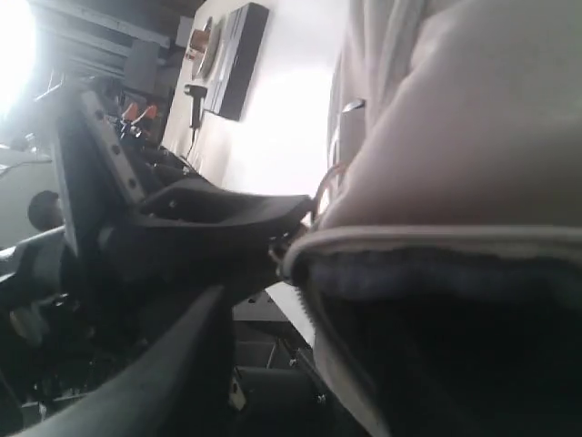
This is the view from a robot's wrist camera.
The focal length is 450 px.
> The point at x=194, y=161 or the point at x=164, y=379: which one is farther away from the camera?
The point at x=194, y=161.
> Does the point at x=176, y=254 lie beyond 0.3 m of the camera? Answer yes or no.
No.
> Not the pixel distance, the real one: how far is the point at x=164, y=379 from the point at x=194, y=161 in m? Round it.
1.50 m.
